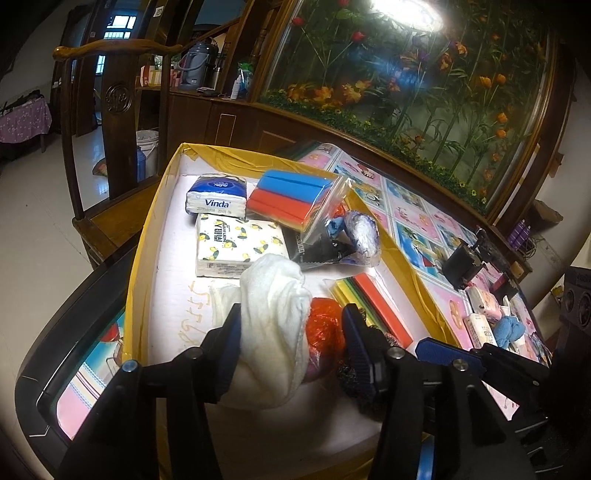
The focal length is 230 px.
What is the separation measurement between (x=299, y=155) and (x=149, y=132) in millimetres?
1672

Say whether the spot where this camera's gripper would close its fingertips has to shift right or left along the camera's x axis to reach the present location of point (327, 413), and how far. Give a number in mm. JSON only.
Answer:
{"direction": "right", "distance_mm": 21}

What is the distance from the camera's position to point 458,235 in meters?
0.534

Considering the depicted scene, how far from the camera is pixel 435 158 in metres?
1.177

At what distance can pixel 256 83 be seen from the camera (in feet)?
3.708

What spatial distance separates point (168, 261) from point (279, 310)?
10.7 centimetres

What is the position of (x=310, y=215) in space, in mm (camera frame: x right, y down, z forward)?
(13, -28, 187)

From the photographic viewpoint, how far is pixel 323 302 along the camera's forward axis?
15.3 cm

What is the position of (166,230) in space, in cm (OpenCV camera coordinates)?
(-11.5, -1.6, 18.0)

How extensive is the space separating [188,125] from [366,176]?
49.42 inches

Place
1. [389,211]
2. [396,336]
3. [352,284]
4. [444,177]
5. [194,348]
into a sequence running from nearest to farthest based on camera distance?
[194,348]
[396,336]
[352,284]
[389,211]
[444,177]

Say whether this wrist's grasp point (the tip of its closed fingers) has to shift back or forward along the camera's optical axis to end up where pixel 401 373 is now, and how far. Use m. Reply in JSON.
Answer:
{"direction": "back", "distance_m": 0.066}

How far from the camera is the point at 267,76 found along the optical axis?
113.0 centimetres

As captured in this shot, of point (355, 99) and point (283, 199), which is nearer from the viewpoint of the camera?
point (283, 199)

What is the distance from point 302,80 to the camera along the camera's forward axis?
3.674 ft

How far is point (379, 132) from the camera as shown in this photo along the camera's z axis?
1202 mm

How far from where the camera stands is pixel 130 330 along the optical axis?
0.085 metres

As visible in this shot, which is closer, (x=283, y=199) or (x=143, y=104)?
(x=283, y=199)

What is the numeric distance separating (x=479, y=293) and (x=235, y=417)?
378 mm

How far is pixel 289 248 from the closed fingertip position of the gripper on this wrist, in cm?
7.5

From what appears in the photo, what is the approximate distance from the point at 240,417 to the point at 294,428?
0.109 ft

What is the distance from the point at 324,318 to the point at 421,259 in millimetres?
271

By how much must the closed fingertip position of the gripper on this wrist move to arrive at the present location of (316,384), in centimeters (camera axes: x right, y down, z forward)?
(1.5, 5.7, 0.3)

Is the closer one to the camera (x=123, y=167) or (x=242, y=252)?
(x=242, y=252)

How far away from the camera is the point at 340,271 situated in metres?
0.229

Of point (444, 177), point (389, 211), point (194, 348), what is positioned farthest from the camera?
point (444, 177)

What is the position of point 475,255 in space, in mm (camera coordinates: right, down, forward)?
(307, 12, 297)
